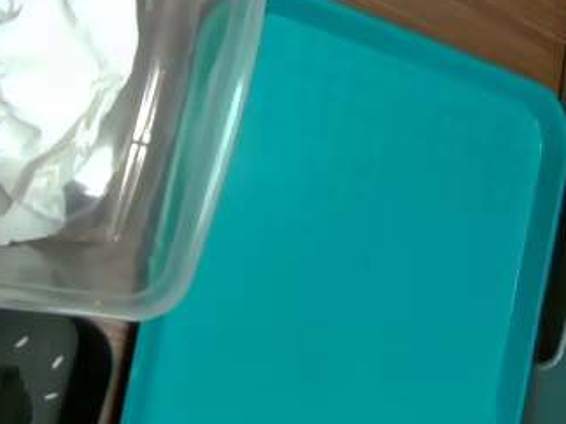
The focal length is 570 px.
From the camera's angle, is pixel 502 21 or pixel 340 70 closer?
pixel 340 70

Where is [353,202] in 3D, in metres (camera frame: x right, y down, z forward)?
(0.045, -0.006, 0.365)

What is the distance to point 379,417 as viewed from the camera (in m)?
0.390

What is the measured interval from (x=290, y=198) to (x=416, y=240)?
0.102 meters

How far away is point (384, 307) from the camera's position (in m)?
0.384

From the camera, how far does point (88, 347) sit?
0.298 m

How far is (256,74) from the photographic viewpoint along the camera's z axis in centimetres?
32.7

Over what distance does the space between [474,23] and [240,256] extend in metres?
0.237

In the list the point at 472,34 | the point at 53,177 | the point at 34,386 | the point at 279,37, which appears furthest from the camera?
the point at 472,34

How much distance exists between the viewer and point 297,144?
0.344 meters

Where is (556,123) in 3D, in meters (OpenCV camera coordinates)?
(0.208, -0.067, 0.423)

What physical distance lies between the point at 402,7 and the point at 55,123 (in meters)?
0.233

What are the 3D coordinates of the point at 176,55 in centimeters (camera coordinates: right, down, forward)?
(-5.7, -8.4, 30.2)

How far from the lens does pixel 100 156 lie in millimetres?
287

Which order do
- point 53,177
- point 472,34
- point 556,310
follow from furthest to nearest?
point 556,310
point 472,34
point 53,177

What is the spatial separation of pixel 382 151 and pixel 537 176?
0.483ft

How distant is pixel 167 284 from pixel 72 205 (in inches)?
3.77

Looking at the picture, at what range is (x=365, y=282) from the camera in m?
0.375

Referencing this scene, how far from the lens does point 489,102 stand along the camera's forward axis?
0.407 metres

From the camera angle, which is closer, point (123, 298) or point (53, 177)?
point (123, 298)

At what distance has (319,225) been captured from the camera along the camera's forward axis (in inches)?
14.03

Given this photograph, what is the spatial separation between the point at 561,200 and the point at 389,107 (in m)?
0.166

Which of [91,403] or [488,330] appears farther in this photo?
[488,330]
